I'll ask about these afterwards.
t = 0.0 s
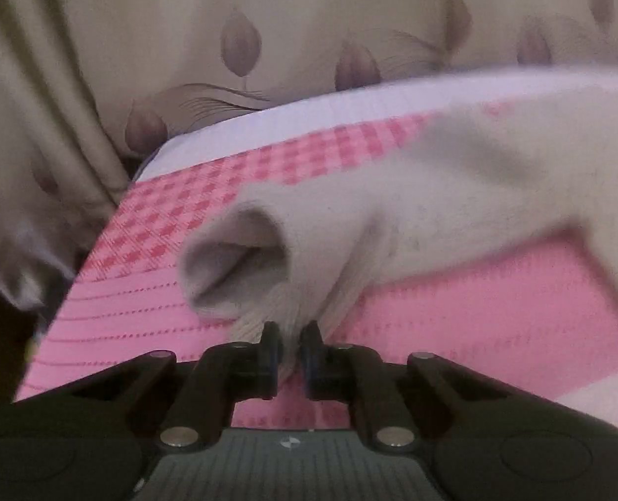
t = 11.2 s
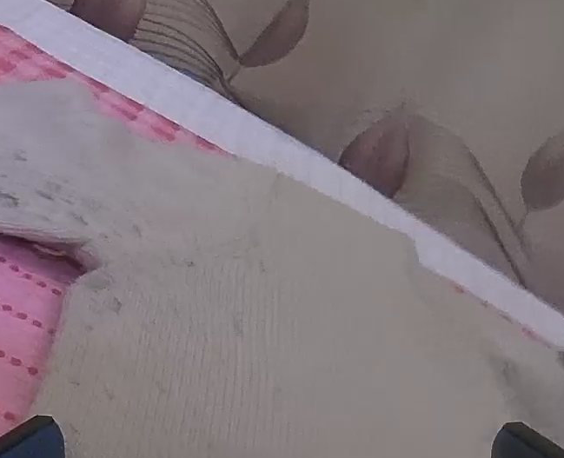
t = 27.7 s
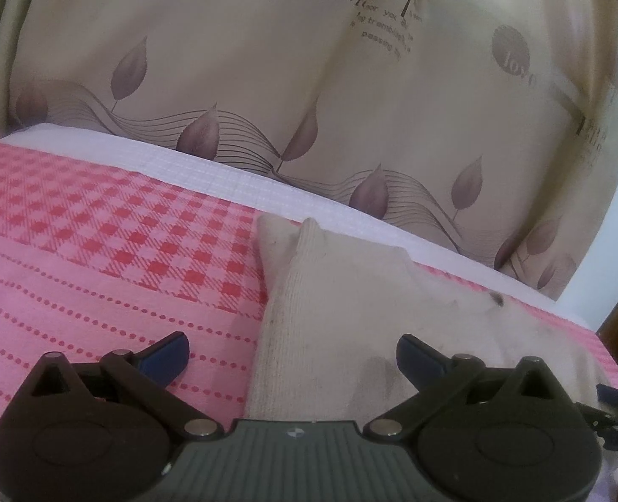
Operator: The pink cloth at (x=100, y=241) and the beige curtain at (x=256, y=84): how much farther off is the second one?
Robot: 0.155 m
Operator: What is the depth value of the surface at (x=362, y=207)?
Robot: 0.442 m
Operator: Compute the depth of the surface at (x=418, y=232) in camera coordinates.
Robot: 0.470 m
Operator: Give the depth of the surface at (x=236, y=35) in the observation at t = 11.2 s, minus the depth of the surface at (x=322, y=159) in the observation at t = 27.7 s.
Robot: 0.098 m
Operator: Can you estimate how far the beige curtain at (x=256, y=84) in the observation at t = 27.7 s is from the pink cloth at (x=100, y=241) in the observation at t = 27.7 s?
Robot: 0.264 m
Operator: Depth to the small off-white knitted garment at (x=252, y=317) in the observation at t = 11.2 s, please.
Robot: 0.248 m
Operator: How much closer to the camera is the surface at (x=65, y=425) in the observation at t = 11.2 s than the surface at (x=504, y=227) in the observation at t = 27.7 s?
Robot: 0.307 m
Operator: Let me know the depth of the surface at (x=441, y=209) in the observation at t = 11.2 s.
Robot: 0.555 m
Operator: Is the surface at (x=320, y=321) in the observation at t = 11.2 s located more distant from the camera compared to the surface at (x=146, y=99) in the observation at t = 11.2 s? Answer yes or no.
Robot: no
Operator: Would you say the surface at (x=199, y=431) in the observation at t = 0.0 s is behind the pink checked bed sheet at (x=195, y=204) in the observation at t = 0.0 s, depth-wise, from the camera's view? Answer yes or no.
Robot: no
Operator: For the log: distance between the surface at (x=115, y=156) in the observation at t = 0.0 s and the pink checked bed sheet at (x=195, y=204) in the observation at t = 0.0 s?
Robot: 0.249 m
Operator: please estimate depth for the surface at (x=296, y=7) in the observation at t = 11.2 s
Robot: 0.479 m
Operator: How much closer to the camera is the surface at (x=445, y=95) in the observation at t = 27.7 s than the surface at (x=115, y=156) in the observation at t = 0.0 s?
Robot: 0.079 m
